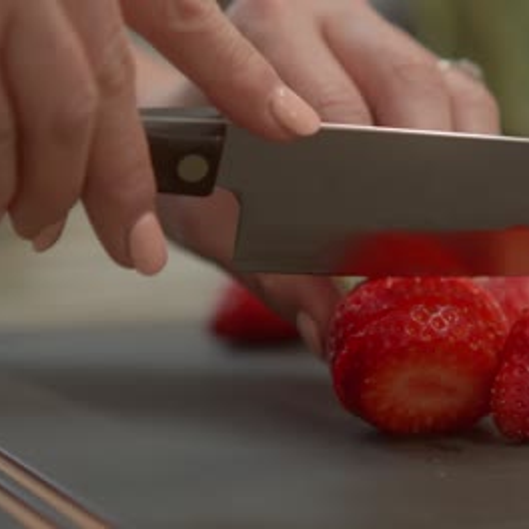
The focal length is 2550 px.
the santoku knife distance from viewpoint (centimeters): 64.7
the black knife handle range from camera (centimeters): 63.0
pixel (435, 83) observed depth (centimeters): 69.2
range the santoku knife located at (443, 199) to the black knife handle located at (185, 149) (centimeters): 6.7
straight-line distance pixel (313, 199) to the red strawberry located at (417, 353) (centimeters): 4.8
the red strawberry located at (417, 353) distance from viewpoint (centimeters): 62.6
